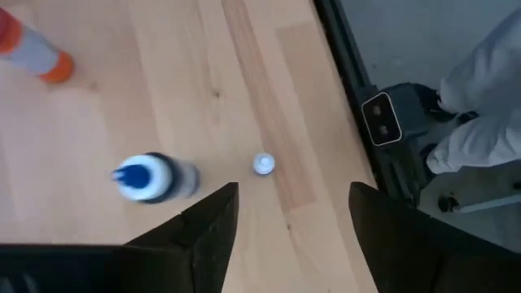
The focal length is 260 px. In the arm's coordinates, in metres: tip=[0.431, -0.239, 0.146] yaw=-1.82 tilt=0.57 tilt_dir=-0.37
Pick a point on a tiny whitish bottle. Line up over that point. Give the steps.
Tiny whitish bottle: pixel (262, 163)
Going straight down, the gripper lands at: (263, 201)
Gap right in the image ~ -0.003 m
Gap up in the image ~ 0.029 m
Image right, in the arm's axes = (cos(yaw), sin(yaw)) = (cos(-1.82), sin(-1.82)) = (-0.247, -0.969)
Image up, in the arm's axes = (-sin(yaw), cos(yaw)) = (0.969, -0.247)
Move = gap right * image right + gap up * image up = -0.003 * (-0.247, -0.969) + 0.029 * (0.969, -0.247) = (0.029, -0.004) m
New position = tip + move = (0.431, -0.239) + (0.029, -0.004) = (0.460, -0.243) m
Distance to move = sqrt(0.029**2 + (-0.004)**2) = 0.029 m
Lined up before the move (within 0.02 m)? 0.029 >= 0.02, so no
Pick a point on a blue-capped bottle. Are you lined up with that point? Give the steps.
Blue-capped bottle: pixel (152, 178)
Going straight down, the gripper lands at: (263, 201)
Gap right in the image ~ -0.070 m
Gap up in the image ~ 0.011 m
Image right, in the arm's axes = (cos(yaw), sin(yaw)) = (cos(-1.82), sin(-1.82)) = (-0.247, -0.969)
Image up, in the arm's axes = (-sin(yaw), cos(yaw)) = (0.969, -0.247)
Move = gap right * image right + gap up * image up = -0.070 * (-0.247, -0.969) + 0.011 * (0.969, -0.247) = (0.028, 0.065) m
New position = tip + move = (0.431, -0.239) + (0.028, 0.065) = (0.459, -0.174) m
Distance to move = sqrt(0.028**2 + 0.065**2) = 0.071 m
Lined up (within 0.02 m)? 0.071 >= 0.02, so no
